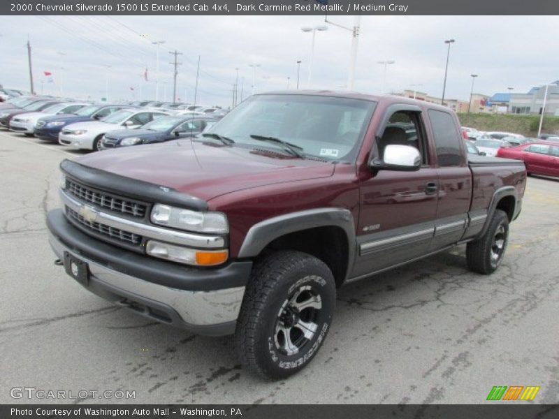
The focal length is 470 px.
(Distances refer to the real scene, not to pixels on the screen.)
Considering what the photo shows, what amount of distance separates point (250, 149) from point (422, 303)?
2.30 meters

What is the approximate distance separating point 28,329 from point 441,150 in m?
3.77

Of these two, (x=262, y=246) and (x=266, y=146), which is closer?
(x=262, y=246)

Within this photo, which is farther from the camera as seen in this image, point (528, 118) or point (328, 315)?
point (528, 118)

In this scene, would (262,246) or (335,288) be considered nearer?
(262,246)

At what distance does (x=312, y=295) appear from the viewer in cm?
312

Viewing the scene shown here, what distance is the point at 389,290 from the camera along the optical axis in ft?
15.7

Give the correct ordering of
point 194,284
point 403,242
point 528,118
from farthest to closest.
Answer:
point 528,118 → point 403,242 → point 194,284

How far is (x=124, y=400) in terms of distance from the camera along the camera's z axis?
106 inches

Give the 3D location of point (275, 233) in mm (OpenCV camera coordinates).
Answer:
(-22, 141, 2721)

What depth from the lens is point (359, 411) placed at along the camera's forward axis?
9.00ft

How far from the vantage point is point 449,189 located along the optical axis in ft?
14.3

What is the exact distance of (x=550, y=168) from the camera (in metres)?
18.4

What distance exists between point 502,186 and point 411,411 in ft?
11.5

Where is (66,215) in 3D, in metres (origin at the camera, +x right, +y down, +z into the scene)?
(-1.52, 0.04, 3.33)

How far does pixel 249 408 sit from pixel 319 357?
0.77 m

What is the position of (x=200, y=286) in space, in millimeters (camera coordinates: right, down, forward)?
(-419, 408, 2463)

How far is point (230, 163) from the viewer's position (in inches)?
121

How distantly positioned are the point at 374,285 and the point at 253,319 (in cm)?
248

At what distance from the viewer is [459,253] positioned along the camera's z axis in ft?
21.2

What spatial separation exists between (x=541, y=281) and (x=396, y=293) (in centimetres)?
202

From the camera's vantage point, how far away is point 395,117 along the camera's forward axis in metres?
3.90

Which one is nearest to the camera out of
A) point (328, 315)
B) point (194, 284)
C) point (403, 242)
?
point (194, 284)
